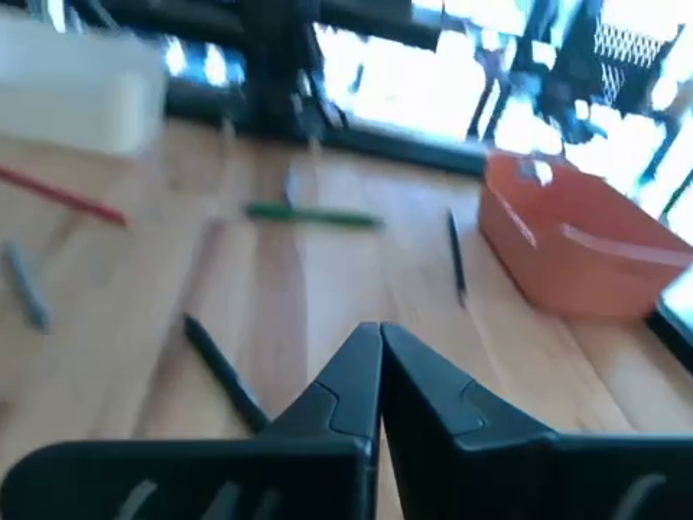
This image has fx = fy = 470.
> How far off is point 680,90 from whoever took this picture? Tell me briefly.
Estimated at 242.1 centimeters.
> How far off is point 130,230 from whoever took this picture? Tell me briefly.
Estimated at 36.0 centimeters.
> How far off is point 36,389 from whoever took this picture? Tell me briefly.
Estimated at 23.0 centimeters.
> How far off is point 55,304 from whoever took this picture? Tell me briefly.
Estimated at 27.8 centimeters.
> How far off is point 218,337 from whoever took this picture? Tell me briefly.
Estimated at 29.0 centimeters.
> How far off is point 41,33 from whoever took this picture? Tell me briefly.
Estimated at 49.6 centimeters.
> Please report the distance between the lens and point 598,210. Tell me briefly.
Point 598,210 sits about 51.4 centimeters away.
> I want to know how far point 218,337 is from point 55,304. Tell me briefly.
That's roughly 9.9 centimeters.
